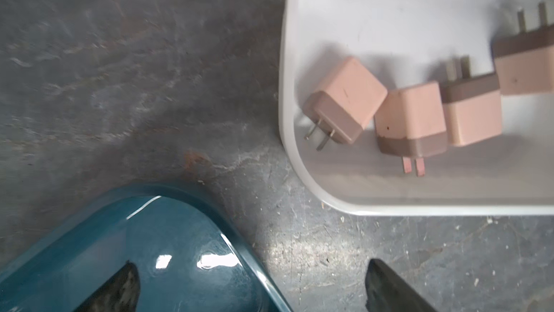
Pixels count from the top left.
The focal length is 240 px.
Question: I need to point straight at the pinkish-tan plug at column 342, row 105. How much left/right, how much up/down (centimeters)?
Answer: 6.5 right, 3.8 up

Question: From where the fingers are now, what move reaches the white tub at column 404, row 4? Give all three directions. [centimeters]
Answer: 12.4 right, 9.8 up, 15.5 forward

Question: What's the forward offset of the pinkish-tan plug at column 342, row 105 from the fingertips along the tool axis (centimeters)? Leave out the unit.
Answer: 9.8

